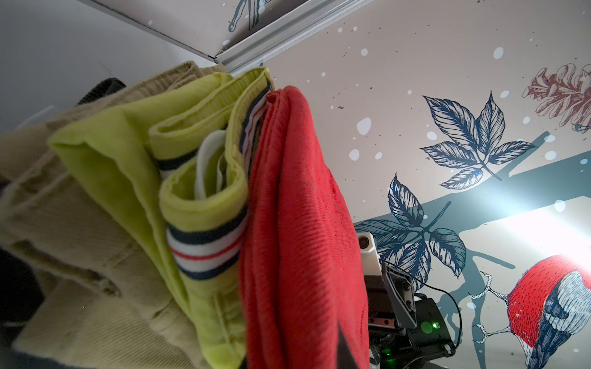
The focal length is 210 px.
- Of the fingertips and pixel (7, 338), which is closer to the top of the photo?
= the fingertips
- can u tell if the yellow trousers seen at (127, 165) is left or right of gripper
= left
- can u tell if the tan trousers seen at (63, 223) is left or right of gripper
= left
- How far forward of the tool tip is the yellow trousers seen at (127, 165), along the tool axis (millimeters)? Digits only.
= 8
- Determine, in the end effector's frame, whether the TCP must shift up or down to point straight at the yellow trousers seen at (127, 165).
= up
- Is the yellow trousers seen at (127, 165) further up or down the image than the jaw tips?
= up
